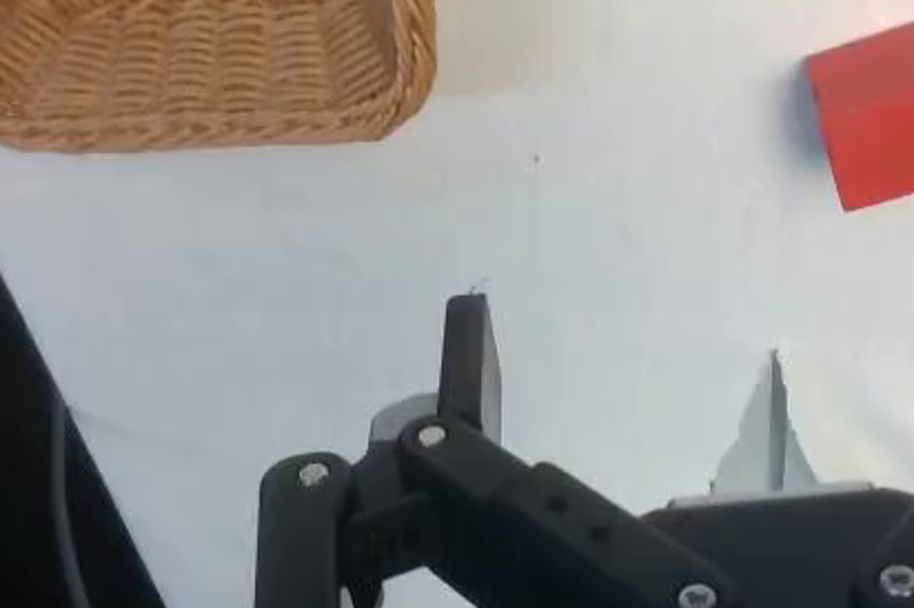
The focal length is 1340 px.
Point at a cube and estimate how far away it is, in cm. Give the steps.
Position in the image: (886, 116)
Edges: (858, 37), (907, 194)
Apparent size = sqrt((907 - 858)^2 + (194 - 37)^2) = 164 px
Actual size: about 6.9 cm
Distance = focal length * actual size / apparent size = 1340 * 6.9 / 164 = 56.4 cm
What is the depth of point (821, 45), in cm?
57.1
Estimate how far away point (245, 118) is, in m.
0.528
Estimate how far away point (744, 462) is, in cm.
75.2
